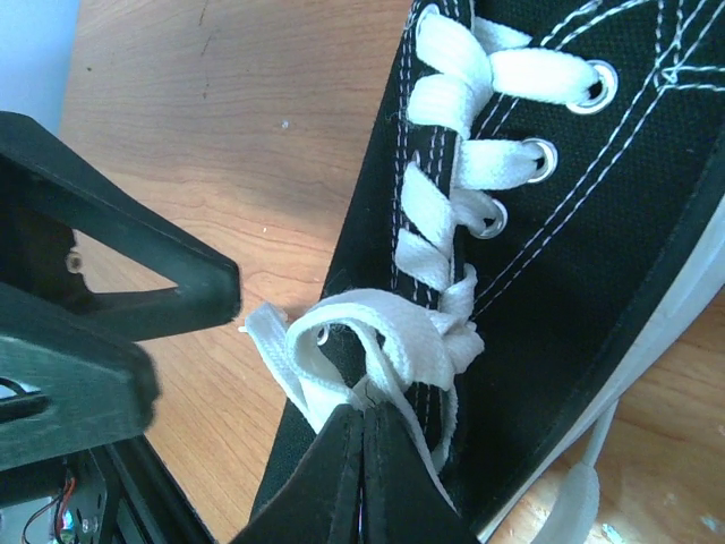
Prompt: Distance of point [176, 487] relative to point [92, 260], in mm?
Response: 217

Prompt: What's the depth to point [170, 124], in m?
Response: 0.296

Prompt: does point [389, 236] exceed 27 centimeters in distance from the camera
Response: no

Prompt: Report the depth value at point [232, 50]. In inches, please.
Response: 9.6

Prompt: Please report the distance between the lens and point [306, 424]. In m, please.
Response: 0.125

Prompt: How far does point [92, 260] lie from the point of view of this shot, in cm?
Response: 39.3

